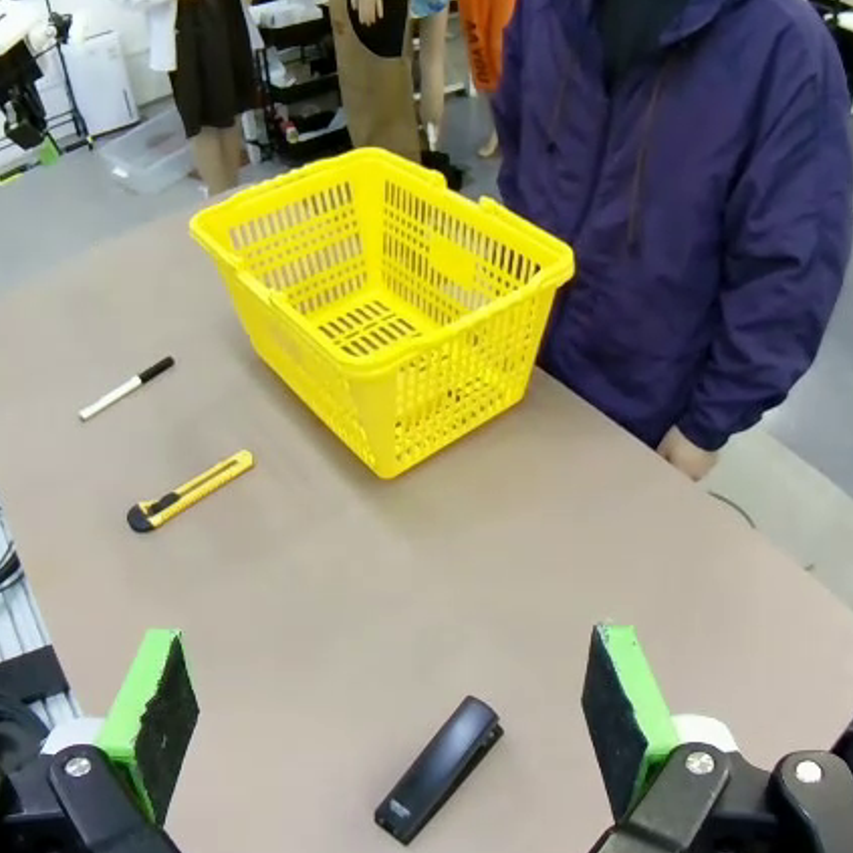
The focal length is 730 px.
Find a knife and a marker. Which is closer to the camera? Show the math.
Knife: pixel (192, 495), depth ≈ 72.3 cm
Marker: pixel (128, 388), depth ≈ 85.8 cm
Compare the depths: 72.3 < 85.8
Closer to the camera: knife
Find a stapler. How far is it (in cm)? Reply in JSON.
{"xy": [438, 767], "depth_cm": 47.5}
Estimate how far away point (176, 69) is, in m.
2.182
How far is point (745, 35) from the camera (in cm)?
52.3
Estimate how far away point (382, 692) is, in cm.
56.8
